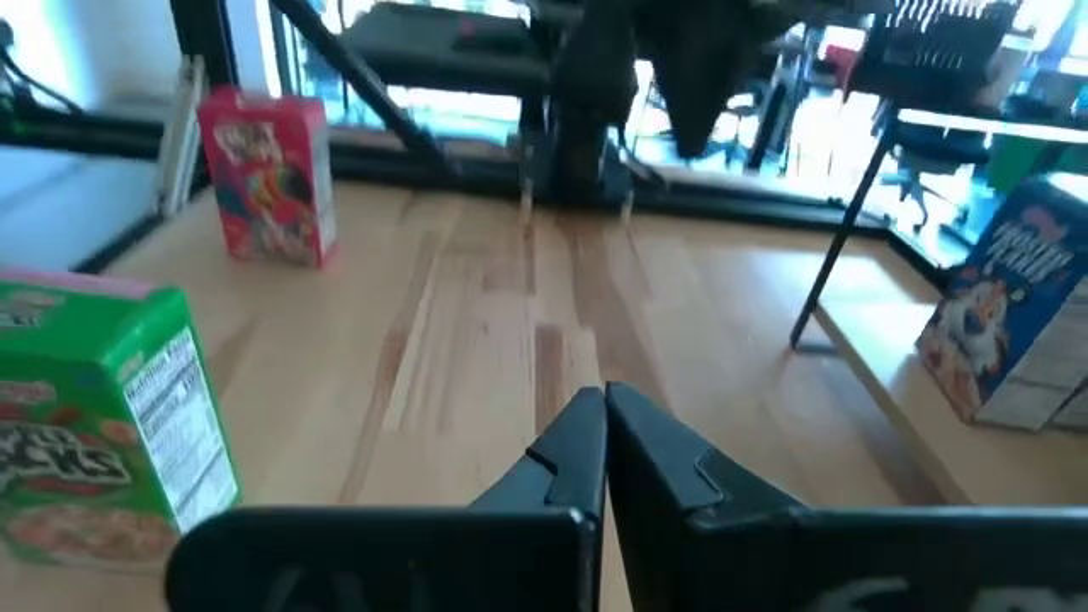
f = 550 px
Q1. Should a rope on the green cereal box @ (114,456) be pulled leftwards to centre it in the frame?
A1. no

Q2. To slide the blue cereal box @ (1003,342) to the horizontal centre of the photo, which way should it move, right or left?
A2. left

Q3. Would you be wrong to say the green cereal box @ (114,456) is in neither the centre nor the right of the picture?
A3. no

